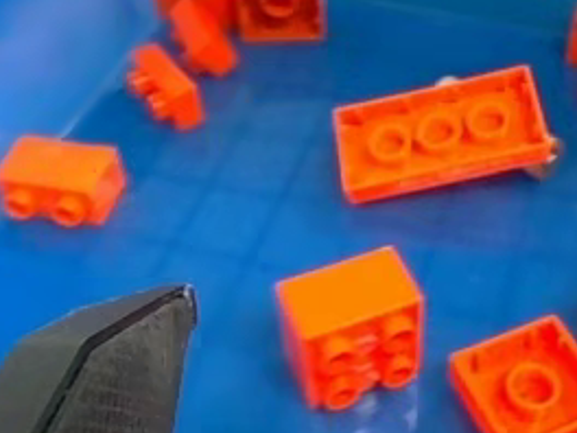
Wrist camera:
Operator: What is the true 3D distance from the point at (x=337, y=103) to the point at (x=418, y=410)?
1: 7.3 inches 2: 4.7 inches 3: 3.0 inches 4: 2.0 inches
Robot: 2: 4.7 inches
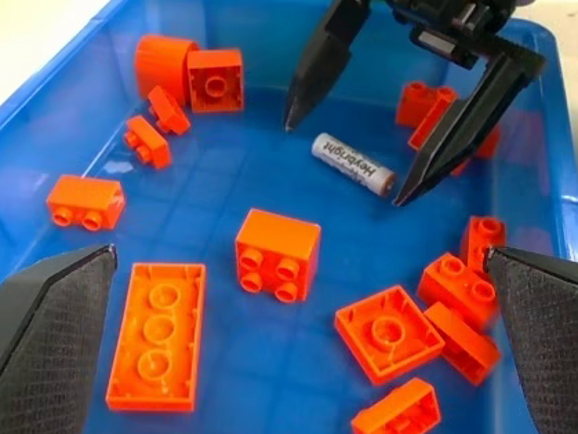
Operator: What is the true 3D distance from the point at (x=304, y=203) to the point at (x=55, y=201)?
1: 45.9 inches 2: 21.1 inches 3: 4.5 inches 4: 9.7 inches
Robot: 3: 4.5 inches
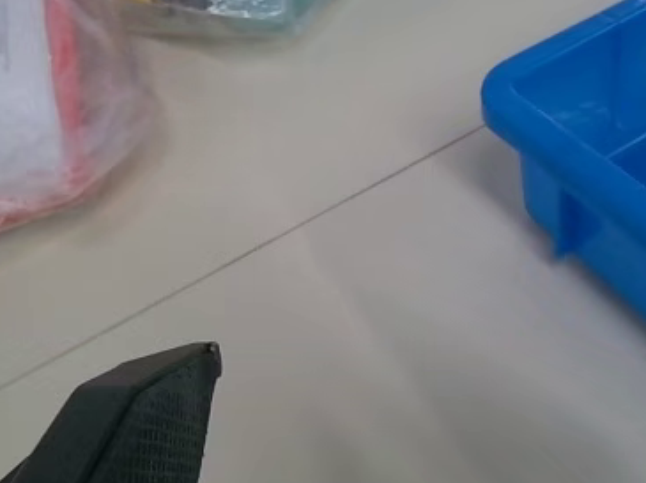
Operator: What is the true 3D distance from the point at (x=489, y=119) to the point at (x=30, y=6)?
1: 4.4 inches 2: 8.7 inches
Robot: 2: 8.7 inches
